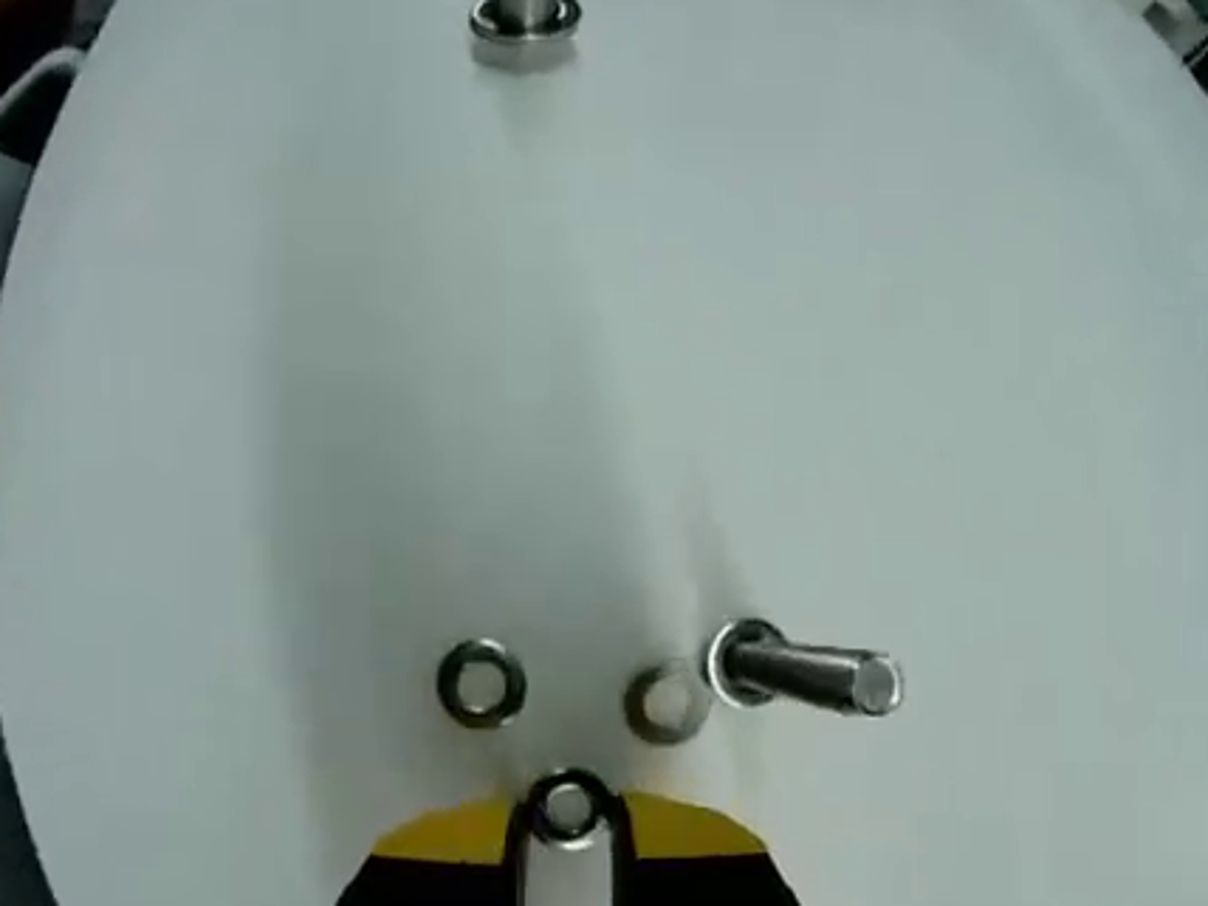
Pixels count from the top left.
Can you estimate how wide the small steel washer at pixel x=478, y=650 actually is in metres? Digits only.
0.019
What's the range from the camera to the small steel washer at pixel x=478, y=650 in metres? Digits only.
0.124
